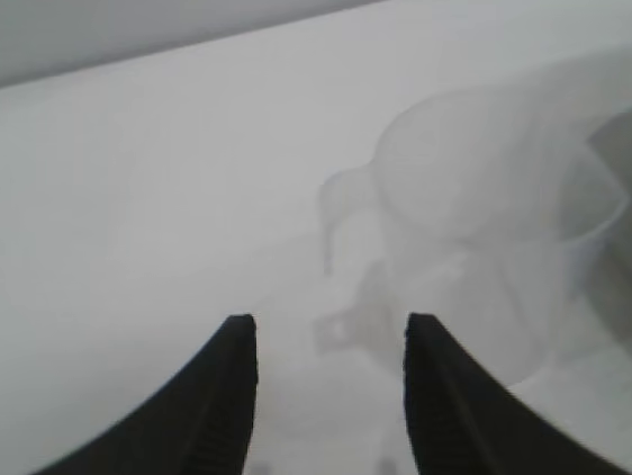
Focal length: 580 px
Question: Estimate the real-world distance between the spot at <303, 417> and the spot at <614, 355>. Roughly is fine. Don't use digits.
Answer: eleven centimetres

Question: Measured from the camera, is the spot at <317, 438> farther than the spot at <415, 356>?
Answer: yes

Question: how far behind the spot at <303, 417>, depth-wise, is the spot at <372, 268>? Roughly is fine. Don't use digits.
Answer: four centimetres

Question: Do you think the spot at <51, 274> or the spot at <614, 355> is closer to the camera?
Answer: the spot at <614, 355>

Question: How far is the spot at <51, 274> from the spot at <415, 356>? Roughly is fine. Don't use digits.
Answer: twenty centimetres

Question: Calculate the distance from the spot at <44, 106> to the spot at <317, 438>. Roughly is fine. Don't use digits.
Answer: twenty-seven centimetres

Question: Quick sanity check: the spot at <44, 106> more than 74 centimetres out from the camera?
Answer: no

